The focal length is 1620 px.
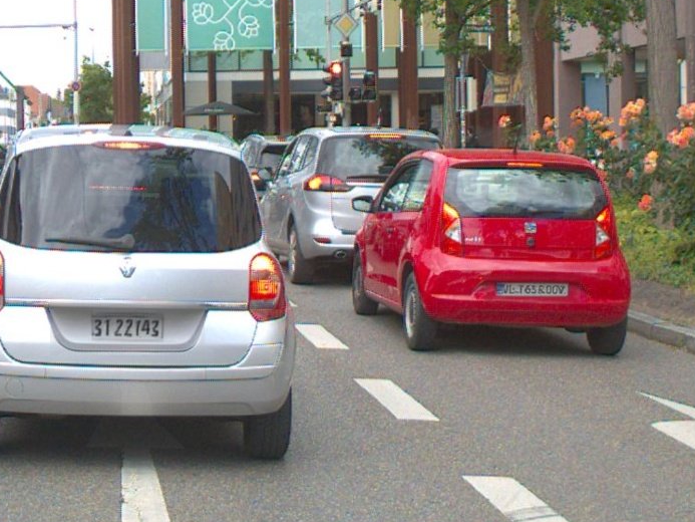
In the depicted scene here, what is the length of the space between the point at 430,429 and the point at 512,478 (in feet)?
4.52

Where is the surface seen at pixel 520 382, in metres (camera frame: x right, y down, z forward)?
(1.10, 0.74, 10.74)

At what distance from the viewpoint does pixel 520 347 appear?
12.5 m

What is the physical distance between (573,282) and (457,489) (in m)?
4.92

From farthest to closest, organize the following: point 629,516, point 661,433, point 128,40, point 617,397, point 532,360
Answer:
point 128,40, point 532,360, point 617,397, point 661,433, point 629,516

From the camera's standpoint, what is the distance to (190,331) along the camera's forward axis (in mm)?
7516

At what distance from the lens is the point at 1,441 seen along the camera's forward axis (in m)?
7.76

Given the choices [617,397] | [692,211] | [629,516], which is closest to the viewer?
[629,516]

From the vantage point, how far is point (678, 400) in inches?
409

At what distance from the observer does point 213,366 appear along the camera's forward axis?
7.50 m

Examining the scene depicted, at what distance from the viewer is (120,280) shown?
7.39 m

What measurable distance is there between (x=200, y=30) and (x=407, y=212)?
174 ft

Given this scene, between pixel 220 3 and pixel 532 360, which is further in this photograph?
pixel 220 3

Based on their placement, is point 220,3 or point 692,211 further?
point 220,3

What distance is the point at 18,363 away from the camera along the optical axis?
7.36 metres

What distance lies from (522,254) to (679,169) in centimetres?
470

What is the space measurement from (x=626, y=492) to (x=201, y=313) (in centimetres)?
207

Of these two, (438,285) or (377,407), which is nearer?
(377,407)

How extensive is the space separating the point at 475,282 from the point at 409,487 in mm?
4659

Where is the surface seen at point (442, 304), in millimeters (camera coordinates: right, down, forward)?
(681, 296, 12065)

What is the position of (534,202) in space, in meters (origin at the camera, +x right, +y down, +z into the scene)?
(1.41, -0.43, 12.75)

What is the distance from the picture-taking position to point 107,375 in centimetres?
734

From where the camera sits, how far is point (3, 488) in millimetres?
7387
